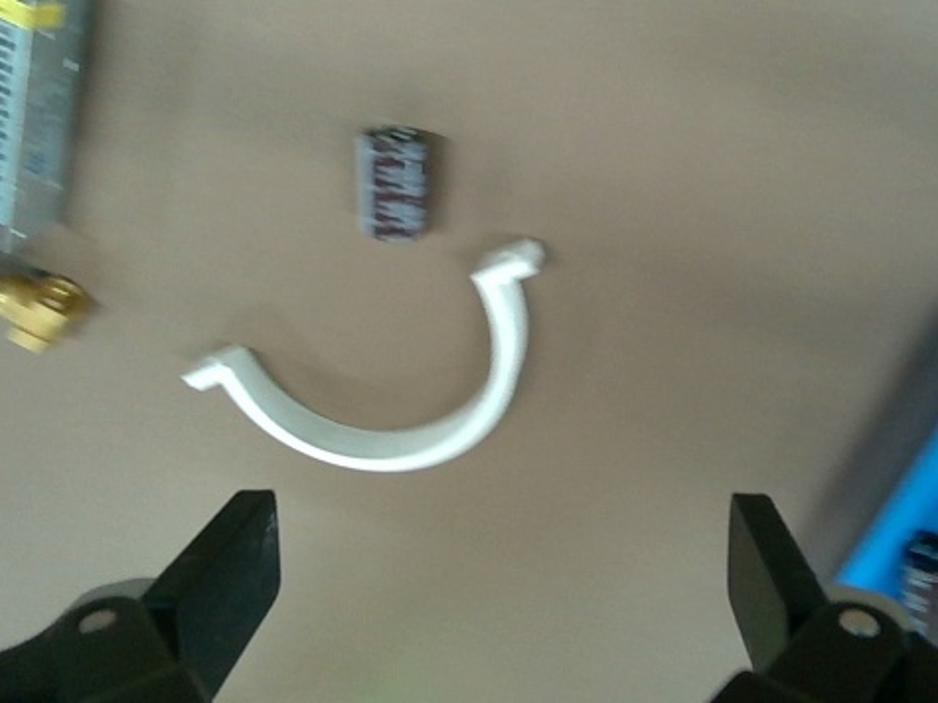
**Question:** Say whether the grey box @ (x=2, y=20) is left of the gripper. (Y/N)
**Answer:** Y

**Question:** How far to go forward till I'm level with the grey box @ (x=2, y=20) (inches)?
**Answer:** 6.5 in

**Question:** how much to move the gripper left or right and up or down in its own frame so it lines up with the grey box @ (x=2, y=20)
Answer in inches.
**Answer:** left: 8.6 in and up: 5.6 in

